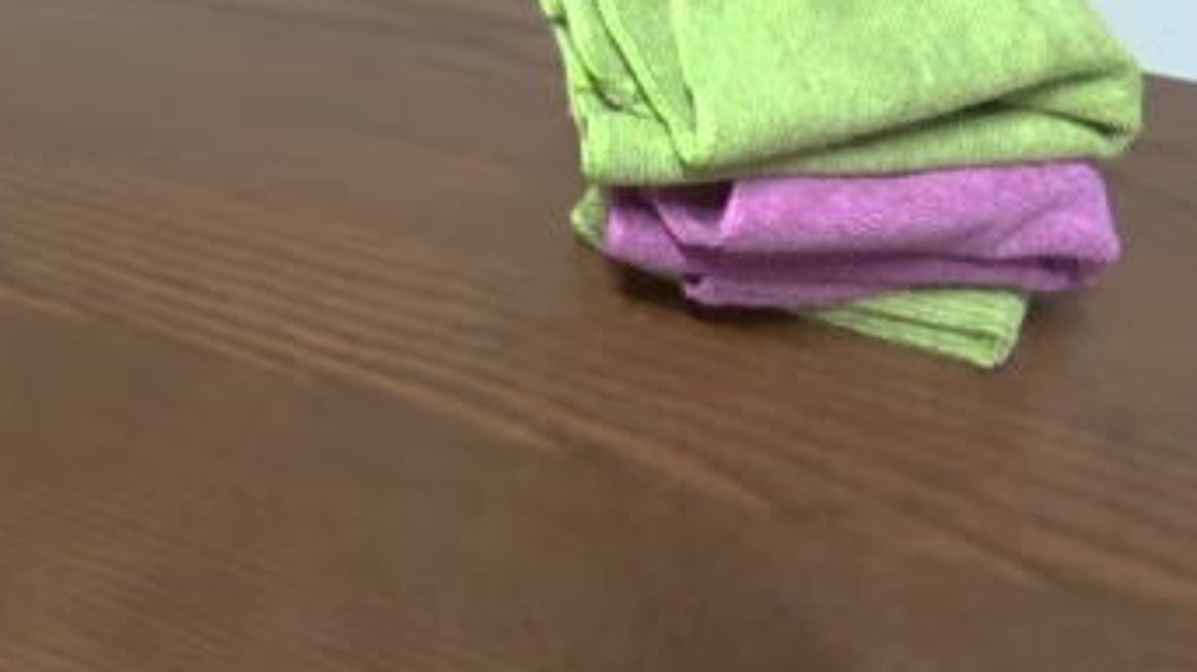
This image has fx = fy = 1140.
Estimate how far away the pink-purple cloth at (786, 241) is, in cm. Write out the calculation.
Actual span ≈ 14.8 cm
Opposite edges: (607, 250), (1110, 225)
Span in the image = √((1110 - 607)² + (250 - 225)²) = 504 px
Distance = focal length · actual span / span in the image = 1140 · 14.8 / 504 = 33.5 cm
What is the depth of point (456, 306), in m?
0.383
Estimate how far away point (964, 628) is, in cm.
28.9
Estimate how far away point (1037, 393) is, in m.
0.361
